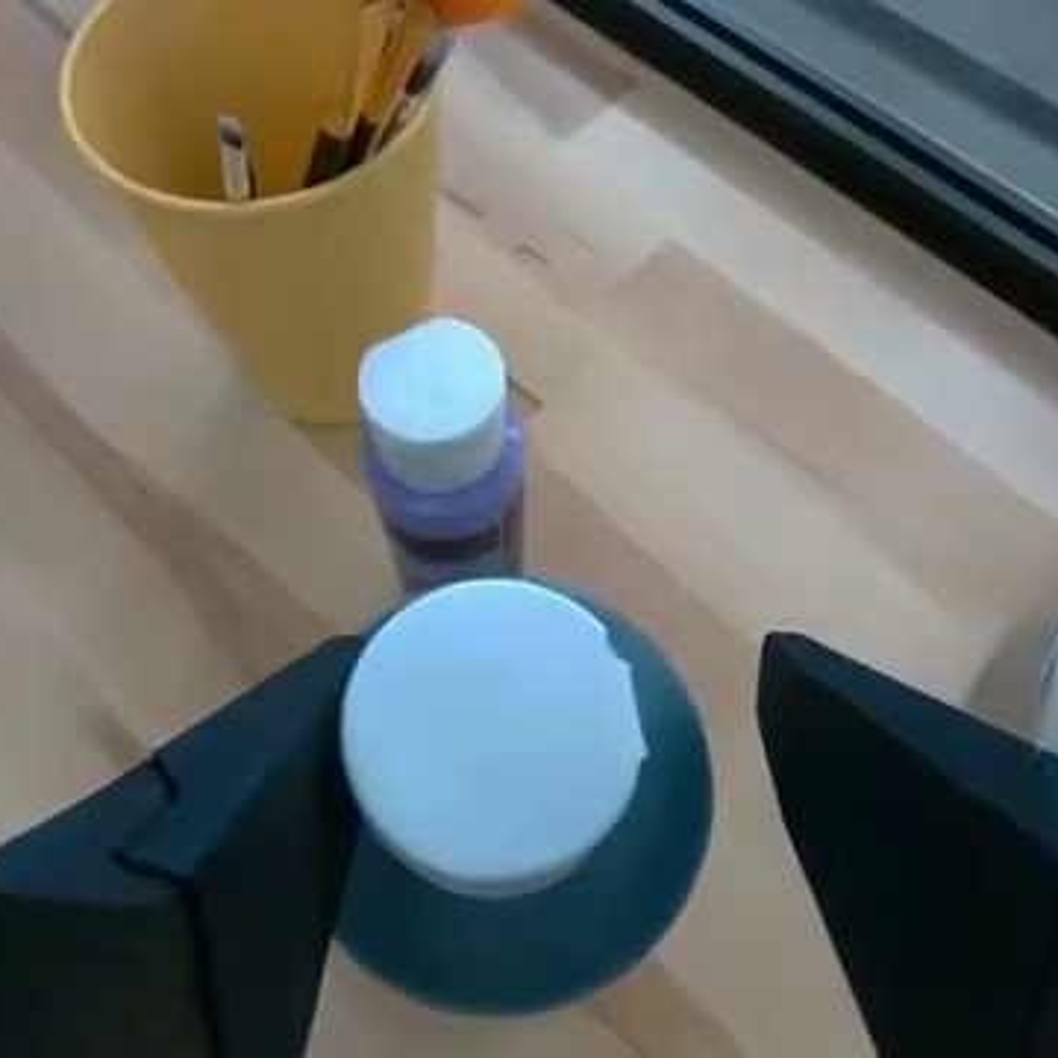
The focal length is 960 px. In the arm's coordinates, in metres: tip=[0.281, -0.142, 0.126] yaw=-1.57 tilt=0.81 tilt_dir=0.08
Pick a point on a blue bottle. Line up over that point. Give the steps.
Blue bottle: at (495, 771)
Going straight down, the gripper lands at: (585, 689)
Gap right in the picture ≈ -0.009 m
Gap up in the picture ≈ -0.015 m
Picture right, in the arm's axes = (cos(yaw), sin(yaw)) = (cos(-1.57), sin(-1.57)) = (0.001, -1.000)
Picture up, in the arm's axes = (-sin(yaw), cos(yaw)) = (1.000, 0.001)
Move = gap right × picture right + gap up × picture up = -0.009 × (0.001, -1.000) + (-0.015) × (1.000, 0.001) = (-0.015, 0.009) m
New position = tip + move = (0.281, -0.142) + (-0.015, 0.009) = (0.266, -0.133) m
Distance to move = √((-0.015)² + 0.009²) = 0.017 m
Lined up to begin with (within 0.02 m)? 0.017 < 0.02, so yes
